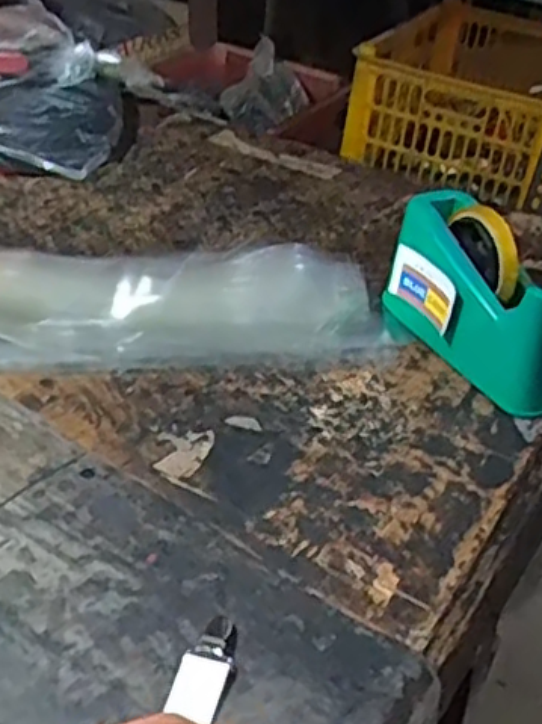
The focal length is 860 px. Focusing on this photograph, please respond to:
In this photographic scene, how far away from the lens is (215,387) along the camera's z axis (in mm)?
681

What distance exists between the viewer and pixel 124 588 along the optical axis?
1.712 feet

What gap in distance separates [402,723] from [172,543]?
7.02 inches

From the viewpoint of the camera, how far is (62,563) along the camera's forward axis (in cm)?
53.7

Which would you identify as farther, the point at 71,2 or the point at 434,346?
the point at 71,2

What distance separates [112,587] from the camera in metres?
0.522

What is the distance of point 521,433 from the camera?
2.132 feet

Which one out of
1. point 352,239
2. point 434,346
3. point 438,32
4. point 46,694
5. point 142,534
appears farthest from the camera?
point 438,32

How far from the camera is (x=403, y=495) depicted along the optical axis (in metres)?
0.595

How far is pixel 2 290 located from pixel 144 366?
0.148 meters

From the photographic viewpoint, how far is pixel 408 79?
1.016 meters

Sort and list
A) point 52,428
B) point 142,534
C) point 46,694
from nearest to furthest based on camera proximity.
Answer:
point 46,694, point 142,534, point 52,428

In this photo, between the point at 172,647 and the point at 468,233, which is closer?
the point at 172,647

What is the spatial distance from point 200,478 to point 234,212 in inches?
15.66

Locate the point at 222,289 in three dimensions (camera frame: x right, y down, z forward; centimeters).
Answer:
(-4.3, -6.5, 77.8)

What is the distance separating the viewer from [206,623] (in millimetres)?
502

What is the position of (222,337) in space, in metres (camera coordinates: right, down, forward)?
(-0.041, -0.021, 0.734)

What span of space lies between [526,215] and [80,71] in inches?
20.88

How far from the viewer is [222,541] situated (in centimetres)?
55.4

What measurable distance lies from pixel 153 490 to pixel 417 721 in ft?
0.748

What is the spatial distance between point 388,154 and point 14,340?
0.592m

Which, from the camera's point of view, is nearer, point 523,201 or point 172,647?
point 172,647

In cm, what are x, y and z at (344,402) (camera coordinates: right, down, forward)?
(5.8, 3.2, 67.3)
